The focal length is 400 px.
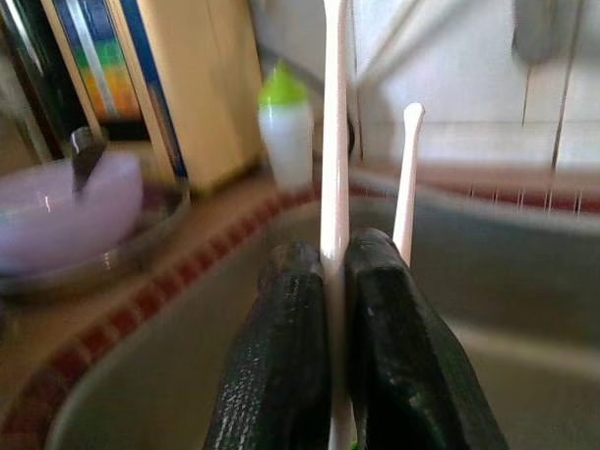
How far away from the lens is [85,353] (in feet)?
0.755

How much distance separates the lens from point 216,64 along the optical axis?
378 millimetres

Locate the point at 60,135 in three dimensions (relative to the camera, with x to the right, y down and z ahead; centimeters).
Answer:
(-27.1, -10.2, 44.5)

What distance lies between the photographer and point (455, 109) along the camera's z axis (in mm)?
387

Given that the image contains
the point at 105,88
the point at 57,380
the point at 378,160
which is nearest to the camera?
the point at 57,380

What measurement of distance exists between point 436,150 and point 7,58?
462mm

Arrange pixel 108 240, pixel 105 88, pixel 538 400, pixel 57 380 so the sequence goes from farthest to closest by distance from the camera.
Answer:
pixel 105 88, pixel 538 400, pixel 108 240, pixel 57 380

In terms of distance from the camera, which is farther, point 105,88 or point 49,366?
point 105,88

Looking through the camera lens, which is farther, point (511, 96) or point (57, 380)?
point (511, 96)

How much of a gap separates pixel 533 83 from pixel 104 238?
380 millimetres

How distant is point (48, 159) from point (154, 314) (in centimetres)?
29.1

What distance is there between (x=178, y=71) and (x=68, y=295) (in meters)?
0.202

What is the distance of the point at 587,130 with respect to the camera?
344 mm

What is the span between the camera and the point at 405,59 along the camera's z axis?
38.9cm

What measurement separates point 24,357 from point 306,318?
0.757 feet

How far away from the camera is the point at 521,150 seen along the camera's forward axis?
37.5cm

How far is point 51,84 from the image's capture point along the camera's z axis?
16.31 inches

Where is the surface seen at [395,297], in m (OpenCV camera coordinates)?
(0.016, 0.012, 0.066)

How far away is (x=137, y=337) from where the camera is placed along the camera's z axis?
252 mm

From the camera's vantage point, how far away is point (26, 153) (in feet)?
1.325

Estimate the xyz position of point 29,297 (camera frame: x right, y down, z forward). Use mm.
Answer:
(-183, 49, 265)

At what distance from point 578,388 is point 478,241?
147mm
